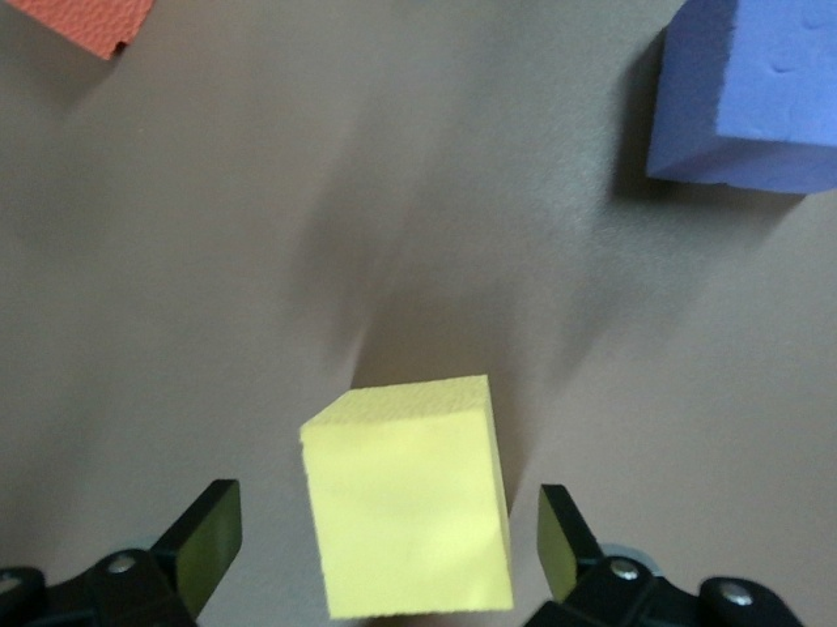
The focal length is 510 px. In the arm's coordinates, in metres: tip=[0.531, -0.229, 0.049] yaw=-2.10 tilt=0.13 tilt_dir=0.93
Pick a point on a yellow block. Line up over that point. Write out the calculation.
Yellow block: pixel (407, 516)
Where the gripper would land: (390, 510)
Offset right in the picture ~ 0.007 m
Offset up in the picture ~ 0.000 m
Picture right, in the arm's axes = (cos(yaw), sin(yaw)) = (cos(-2.10), sin(-2.10)) = (-0.505, -0.863)
Picture up, in the arm's axes = (-sin(yaw), cos(yaw)) = (0.863, -0.505)
Move = offset right * picture right + offset up * picture up = 0.007 * (-0.505, -0.863) + 0.000 * (0.863, -0.505) = (-0.004, -0.006) m
Target = tip + move = (0.531, -0.229) + (-0.004, -0.006) = (0.527, -0.235) m
Distance to move = sqrt((-0.004)**2 + (-0.006)**2) = 0.007 m
Lined up already (within 0.02 m)? 0.007 < 0.02, so yes
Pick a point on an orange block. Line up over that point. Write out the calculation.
Orange block: pixel (98, 20)
Where the gripper would land: (390, 510)
Offset right in the picture ~ -0.121 m
Offset up in the picture ~ 0.182 m
Picture right, in the arm's axes = (cos(yaw), sin(yaw)) = (cos(-2.10), sin(-2.10)) = (-0.505, -0.863)
Picture up, in the arm's axes = (-sin(yaw), cos(yaw)) = (0.863, -0.505)
Move = offset right * picture right + offset up * picture up = -0.121 * (-0.505, -0.863) + 0.182 * (0.863, -0.505) = (0.218, 0.013) m
Target = tip + move = (0.531, -0.229) + (0.218, 0.013) = (0.749, -0.216) m
Distance to move = sqrt(0.218**2 + 0.013**2) = 0.218 m
Lined up already (within 0.02 m)? 0.218 >= 0.02, so no
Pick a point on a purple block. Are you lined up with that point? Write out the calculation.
Purple block: pixel (752, 92)
Where the gripper would land: (390, 510)
Offset right in the picture ~ 0.104 m
Offset up in the picture ~ 0.125 m
Picture right, in the arm's axes = (cos(yaw), sin(yaw)) = (cos(-2.10), sin(-2.10)) = (-0.505, -0.863)
Picture up, in the arm's axes = (-sin(yaw), cos(yaw)) = (0.863, -0.505)
Move = offset right * picture right + offset up * picture up = 0.104 * (-0.505, -0.863) + 0.125 * (0.863, -0.505) = (0.055, -0.153) m
Target = tip + move = (0.531, -0.229) + (0.055, -0.153) = (0.586, -0.382) m
Distance to move = sqrt(0.055**2 + (-0.153)**2) = 0.163 m
Lined up (within 0.02 m)? 0.163 >= 0.02, so no
